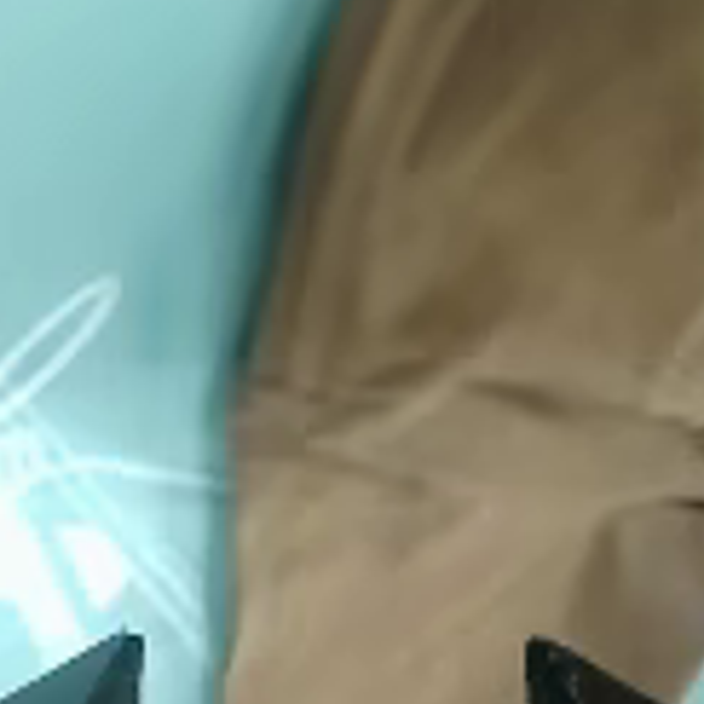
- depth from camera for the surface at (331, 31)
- ~7.9 inches
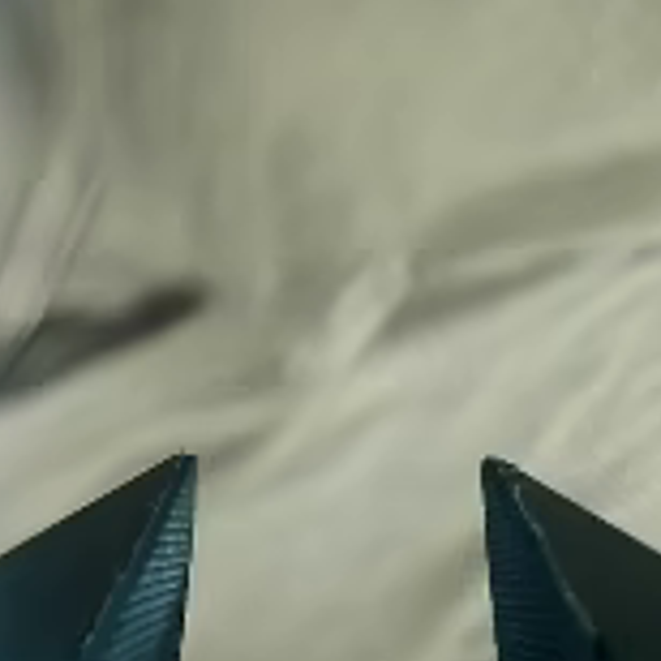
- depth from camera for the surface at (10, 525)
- ~9.2 inches
